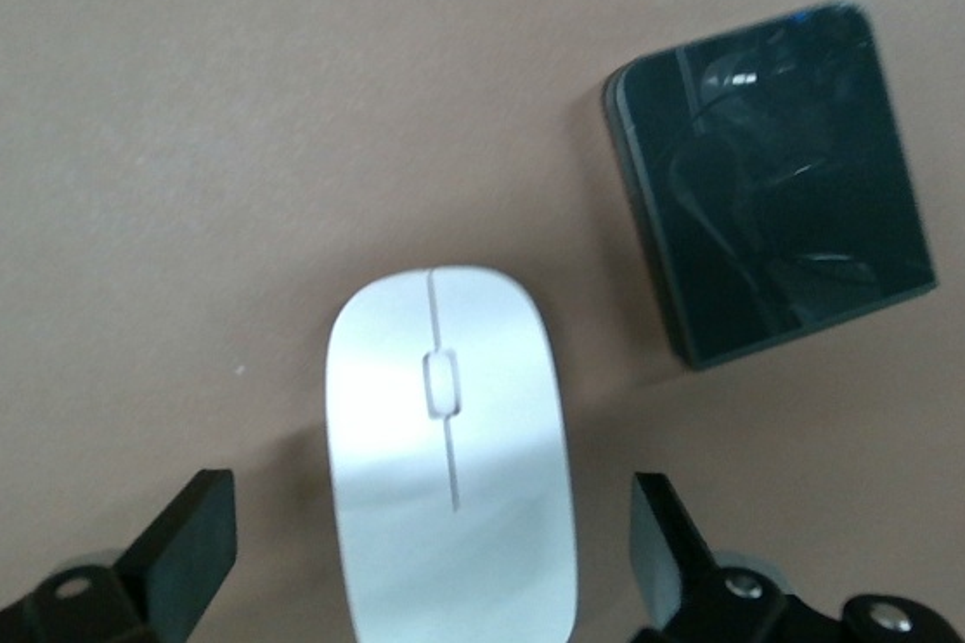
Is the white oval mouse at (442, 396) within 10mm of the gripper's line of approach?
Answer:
nope
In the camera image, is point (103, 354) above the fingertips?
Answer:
yep
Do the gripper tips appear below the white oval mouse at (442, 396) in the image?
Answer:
yep
